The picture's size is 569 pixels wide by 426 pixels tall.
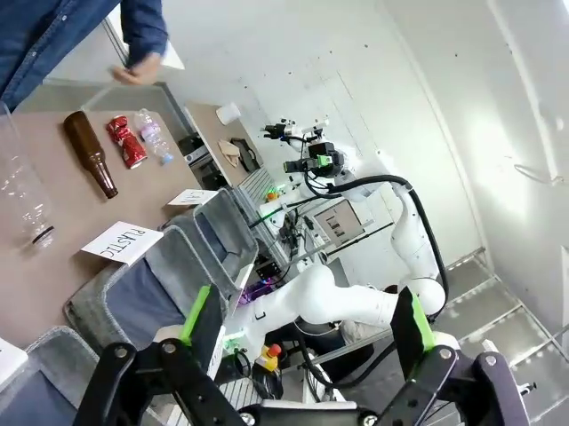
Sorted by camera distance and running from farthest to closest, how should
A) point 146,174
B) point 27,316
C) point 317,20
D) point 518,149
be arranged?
point 317,20
point 518,149
point 146,174
point 27,316

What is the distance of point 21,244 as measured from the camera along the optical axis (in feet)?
1.25

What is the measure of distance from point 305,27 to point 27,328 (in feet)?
11.10

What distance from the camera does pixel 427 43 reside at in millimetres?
2471

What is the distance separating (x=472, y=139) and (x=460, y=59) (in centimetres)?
82.8

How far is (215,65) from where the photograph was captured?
3.09m

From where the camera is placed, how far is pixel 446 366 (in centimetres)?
8.6

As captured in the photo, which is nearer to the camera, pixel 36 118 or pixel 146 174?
pixel 36 118

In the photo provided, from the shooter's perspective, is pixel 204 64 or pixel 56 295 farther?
pixel 204 64

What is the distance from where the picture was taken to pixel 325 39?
9.568 ft

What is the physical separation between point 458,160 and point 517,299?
1719mm

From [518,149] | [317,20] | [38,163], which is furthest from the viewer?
[317,20]

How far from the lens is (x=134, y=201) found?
694 mm

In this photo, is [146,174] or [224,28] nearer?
[146,174]

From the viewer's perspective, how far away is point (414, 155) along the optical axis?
10.563 feet

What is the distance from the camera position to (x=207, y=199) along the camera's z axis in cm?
81.0

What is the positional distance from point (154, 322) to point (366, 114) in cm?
310.0

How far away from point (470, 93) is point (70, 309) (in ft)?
9.76

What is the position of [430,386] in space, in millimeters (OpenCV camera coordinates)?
(45, 49, 79)

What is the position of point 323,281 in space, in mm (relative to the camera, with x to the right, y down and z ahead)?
(128, 174, 889)

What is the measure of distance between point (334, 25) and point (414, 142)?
4.901 ft

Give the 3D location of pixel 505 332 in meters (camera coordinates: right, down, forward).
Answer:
(2.357, 1.164, 2.603)

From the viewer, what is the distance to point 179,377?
0.290 ft
